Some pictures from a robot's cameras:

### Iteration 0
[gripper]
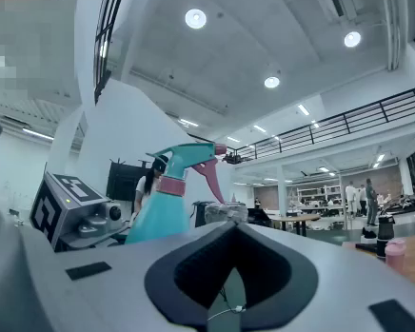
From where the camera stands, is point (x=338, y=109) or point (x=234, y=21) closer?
point (x=234, y=21)
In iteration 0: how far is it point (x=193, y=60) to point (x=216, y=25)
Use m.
about 1.14m

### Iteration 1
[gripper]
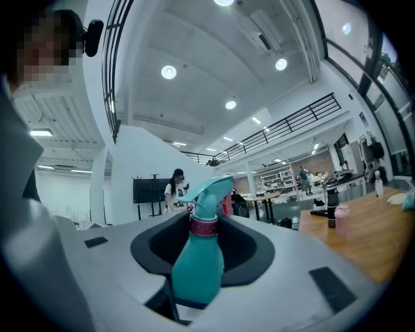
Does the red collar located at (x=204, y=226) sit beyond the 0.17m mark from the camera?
no
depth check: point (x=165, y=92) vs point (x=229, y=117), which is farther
point (x=229, y=117)
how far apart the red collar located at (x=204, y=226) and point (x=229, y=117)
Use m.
about 5.18m
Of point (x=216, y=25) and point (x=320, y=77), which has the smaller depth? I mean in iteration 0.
point (x=216, y=25)

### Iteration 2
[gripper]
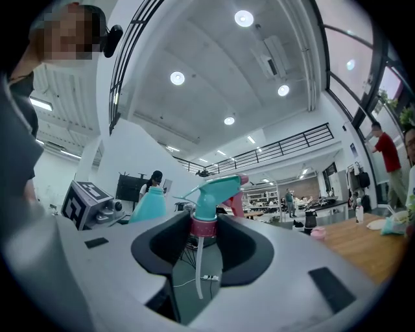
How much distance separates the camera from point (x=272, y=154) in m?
about 3.58m
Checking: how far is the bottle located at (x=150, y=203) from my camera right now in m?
about 0.13m
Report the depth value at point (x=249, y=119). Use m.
about 4.19m
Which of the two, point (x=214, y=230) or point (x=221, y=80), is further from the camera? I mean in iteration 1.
point (x=221, y=80)
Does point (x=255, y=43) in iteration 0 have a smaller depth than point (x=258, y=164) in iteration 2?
yes
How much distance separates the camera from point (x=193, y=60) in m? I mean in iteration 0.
about 3.41m
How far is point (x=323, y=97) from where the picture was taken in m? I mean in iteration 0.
about 3.20m
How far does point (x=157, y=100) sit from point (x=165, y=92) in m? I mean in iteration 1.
about 0.48m
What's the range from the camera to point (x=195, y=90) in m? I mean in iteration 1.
about 3.16m
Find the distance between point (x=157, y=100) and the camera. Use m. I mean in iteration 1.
about 3.19m
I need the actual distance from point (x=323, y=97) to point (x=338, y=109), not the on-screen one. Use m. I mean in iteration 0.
about 0.71m
